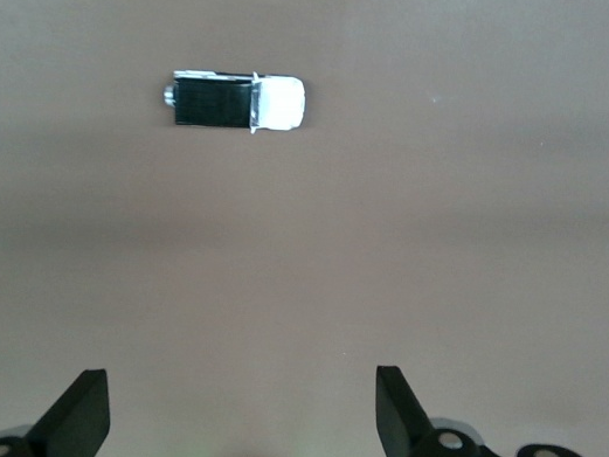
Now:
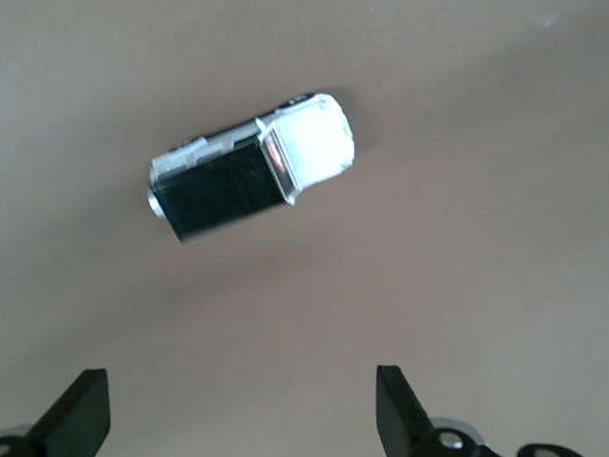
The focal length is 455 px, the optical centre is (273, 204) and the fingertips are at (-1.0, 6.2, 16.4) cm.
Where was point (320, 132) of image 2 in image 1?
[287, 98]
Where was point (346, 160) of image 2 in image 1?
[294, 124]
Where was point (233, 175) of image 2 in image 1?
[227, 97]
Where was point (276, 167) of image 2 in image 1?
[253, 105]
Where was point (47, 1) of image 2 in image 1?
out of view
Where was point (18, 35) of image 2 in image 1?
out of view
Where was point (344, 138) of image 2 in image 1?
[299, 109]
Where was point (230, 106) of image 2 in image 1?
[239, 62]
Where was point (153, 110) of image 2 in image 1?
[191, 41]
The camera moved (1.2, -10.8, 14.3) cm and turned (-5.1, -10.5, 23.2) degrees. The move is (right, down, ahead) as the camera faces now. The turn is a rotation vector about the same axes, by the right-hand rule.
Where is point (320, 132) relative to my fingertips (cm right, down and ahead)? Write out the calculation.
Same point in image 1: (287, 98)
Lens distortion: small
With the camera's turn undone = (287, 98) rotated by (5.1, 10.5, -23.2) degrees = (318, 40)
Disparity in y = 40 - 132 = -92 px
Pixels from centre = 40 - 204 = -164 px
Depth = (focal length × move down - pixels from centre × move ahead) / disparity = (455 × (-10.8) - (-164) × 14.3) / (-92) = (-4914 - (-2345.2)) / (-92) = -2568.8 / (-92) = 27.9 cm
Right of the camera = (x - centre x) × depth / focal length = (320 - 273) × 27.9 / 455 = 2.9 cm
Down from the camera = (y - centre y) × depth / focal length = (132 - 204) × 27.9 / 455 = -4.4 cm
Offset = (right, down, depth) - fingertips = (2.9, -4.4, 27.9) - (-1.0, 6.2, 16.4) = (3.9, -10.6, 11.5) cm
If I closed now, would that point be between the fingertips? no
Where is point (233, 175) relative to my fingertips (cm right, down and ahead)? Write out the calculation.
Same point in image 1: (227, 97)
Lens distortion: small
With the camera's turn undone = (227, 97) rotated by (5.1, 10.5, -23.2) degrees = (261, 66)
Disparity in y = 66 - 175 = -109 px
Pixels from centre = 66 - 204 = -138 px
Depth = (focal length × move down - pixels from centre × move ahead) / disparity = (455 × (-10.8) - (-138) × 14.3) / (-109) = (-4914 - (-1973.4)) / (-109) = -2940.6 / (-109) = 27.0 cm
Right of the camera = (x - centre x) × depth / focal length = (233 - 273) × 27.0 / 455 = -2.4 cm
Down from the camera = (y - centre y) × depth / focal length = (175 - 204) × 27.0 / 455 = -1.7 cm
Offset = (right, down, depth) - fingertips = (-2.4, -1.7, 27.0) - (-1.0, 6.2, 16.4) = (-1.4, -7.9, 10.6) cm
If I closed now, would that point be between the fingertips? no
